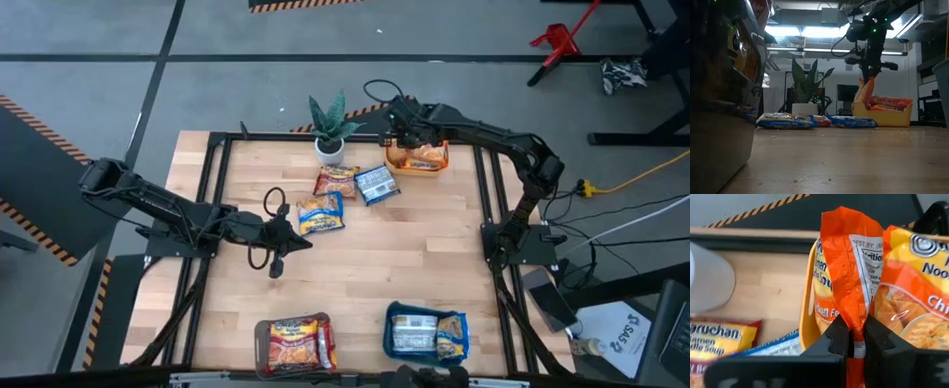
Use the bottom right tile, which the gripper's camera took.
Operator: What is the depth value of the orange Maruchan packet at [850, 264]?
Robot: 3.6 in
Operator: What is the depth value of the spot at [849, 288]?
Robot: 3.5 in
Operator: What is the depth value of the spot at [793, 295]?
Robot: 10.4 in
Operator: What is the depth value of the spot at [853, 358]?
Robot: 3.2 in
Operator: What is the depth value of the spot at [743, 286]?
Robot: 11.1 in
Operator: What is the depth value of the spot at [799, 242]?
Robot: 10.0 in
